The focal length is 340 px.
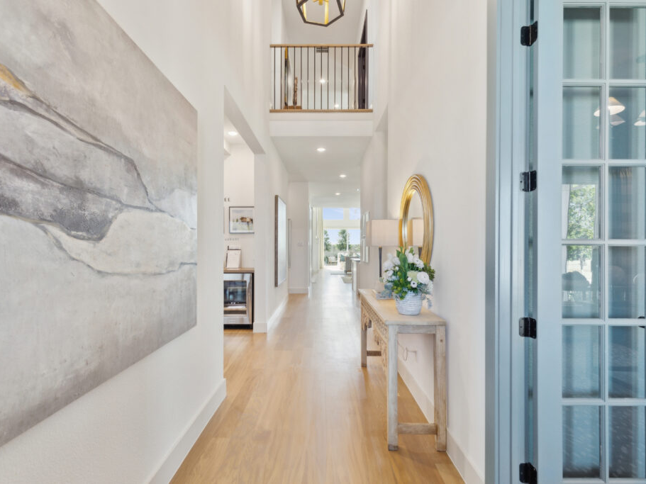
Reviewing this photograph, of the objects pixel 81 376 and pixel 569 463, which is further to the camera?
pixel 569 463

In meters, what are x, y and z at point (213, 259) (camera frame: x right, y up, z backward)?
(-0.81, -0.13, -2.54)

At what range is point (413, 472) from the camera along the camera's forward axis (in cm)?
193

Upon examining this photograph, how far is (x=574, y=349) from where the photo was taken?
1.55 m

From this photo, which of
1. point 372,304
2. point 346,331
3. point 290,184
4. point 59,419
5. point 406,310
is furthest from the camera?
point 290,184

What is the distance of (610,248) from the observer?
1.54 m

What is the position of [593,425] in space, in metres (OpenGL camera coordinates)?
(1.20, -0.82, -1.54)

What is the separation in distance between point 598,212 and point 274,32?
6014 mm

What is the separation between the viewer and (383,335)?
2304 millimetres

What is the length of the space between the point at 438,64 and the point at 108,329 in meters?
2.44

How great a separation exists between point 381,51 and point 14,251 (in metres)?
4.61

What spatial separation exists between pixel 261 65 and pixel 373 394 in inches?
158

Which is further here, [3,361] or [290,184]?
[290,184]

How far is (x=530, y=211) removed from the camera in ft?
5.17

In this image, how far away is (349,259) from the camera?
41.2 feet

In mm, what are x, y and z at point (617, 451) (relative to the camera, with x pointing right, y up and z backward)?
(1304, -928, -1527)

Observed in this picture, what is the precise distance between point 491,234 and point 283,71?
5.49 meters

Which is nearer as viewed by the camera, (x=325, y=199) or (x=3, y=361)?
(x=3, y=361)

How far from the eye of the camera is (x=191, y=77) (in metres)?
2.10

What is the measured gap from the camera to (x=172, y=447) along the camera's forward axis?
1.86 meters

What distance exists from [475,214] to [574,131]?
55 cm

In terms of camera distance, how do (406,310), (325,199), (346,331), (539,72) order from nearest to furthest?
(539,72)
(406,310)
(346,331)
(325,199)

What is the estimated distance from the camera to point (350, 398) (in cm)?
281
